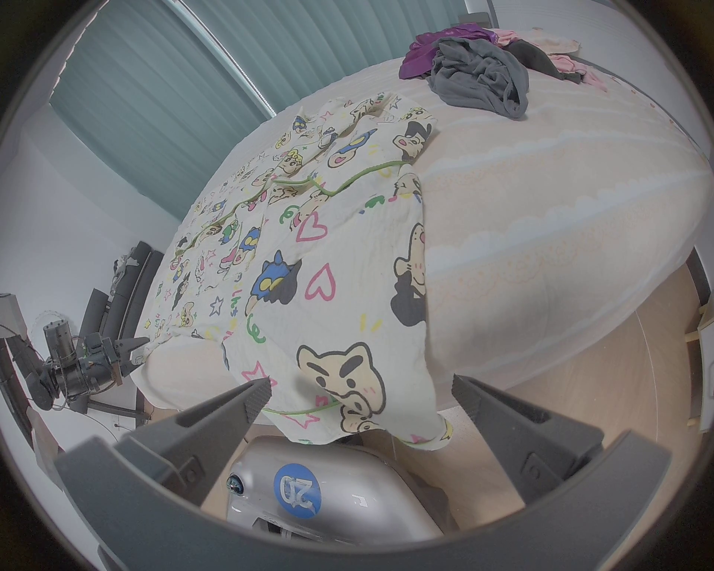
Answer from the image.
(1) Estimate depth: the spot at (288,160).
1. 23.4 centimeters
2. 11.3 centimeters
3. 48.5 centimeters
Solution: 1
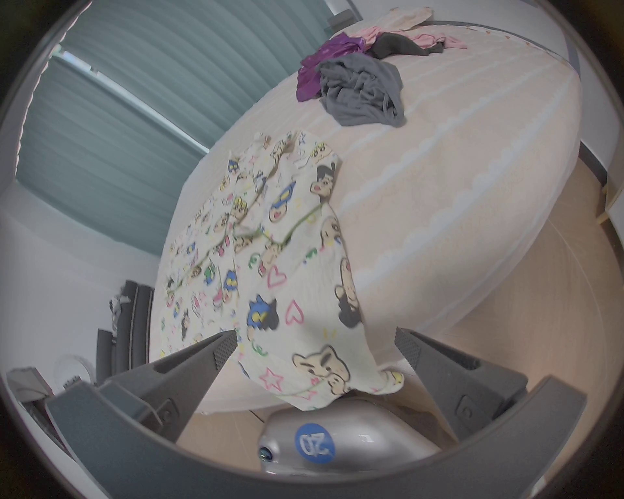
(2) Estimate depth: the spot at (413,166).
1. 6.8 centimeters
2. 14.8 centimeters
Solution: 2
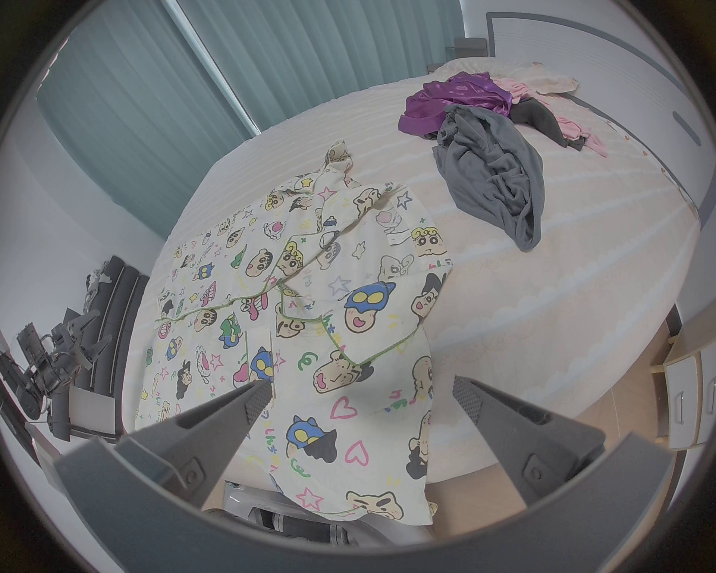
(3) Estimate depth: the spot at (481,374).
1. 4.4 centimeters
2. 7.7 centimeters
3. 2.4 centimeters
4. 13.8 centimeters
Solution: 4
